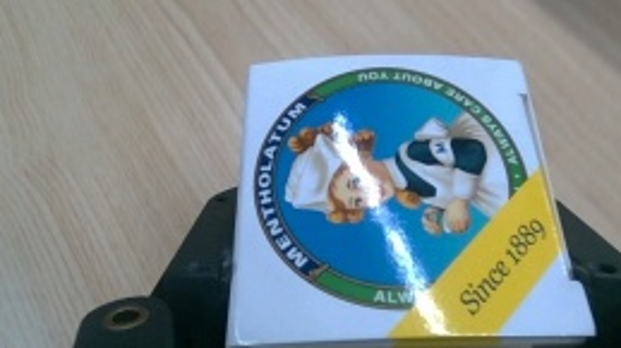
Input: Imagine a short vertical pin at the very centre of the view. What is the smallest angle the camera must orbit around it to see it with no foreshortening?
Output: about 61 deg
